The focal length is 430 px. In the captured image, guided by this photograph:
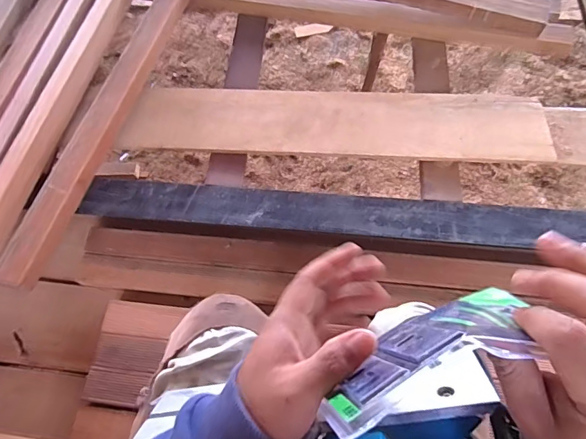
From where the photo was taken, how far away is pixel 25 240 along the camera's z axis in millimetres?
834

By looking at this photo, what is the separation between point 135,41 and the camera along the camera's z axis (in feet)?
3.51

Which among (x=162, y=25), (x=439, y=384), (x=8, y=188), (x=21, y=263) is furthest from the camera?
(x=162, y=25)

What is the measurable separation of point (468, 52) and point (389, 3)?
4.761 ft

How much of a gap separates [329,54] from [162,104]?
156.7cm

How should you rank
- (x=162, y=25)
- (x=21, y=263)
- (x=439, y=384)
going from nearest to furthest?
(x=439, y=384)
(x=21, y=263)
(x=162, y=25)

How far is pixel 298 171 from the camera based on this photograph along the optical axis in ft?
6.79

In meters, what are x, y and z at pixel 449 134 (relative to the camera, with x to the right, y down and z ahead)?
(0.366, -0.198, 1.018)

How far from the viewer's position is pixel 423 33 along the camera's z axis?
1261mm

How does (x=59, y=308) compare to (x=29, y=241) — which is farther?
(x=59, y=308)

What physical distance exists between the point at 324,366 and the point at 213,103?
95.7 cm

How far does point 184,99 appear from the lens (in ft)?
3.65

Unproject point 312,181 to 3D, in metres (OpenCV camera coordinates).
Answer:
(0.093, -0.183, 2.051)

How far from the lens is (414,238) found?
938mm

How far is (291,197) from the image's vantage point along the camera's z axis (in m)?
1.00

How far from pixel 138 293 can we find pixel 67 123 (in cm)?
47.0

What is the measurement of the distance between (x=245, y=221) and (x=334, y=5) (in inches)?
29.63

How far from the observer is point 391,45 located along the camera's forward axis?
251.9 cm

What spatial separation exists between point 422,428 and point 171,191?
83.2cm

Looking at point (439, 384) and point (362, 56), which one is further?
point (362, 56)

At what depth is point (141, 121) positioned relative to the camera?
108.5cm

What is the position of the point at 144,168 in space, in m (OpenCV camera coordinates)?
(-0.731, -0.254, 2.104)
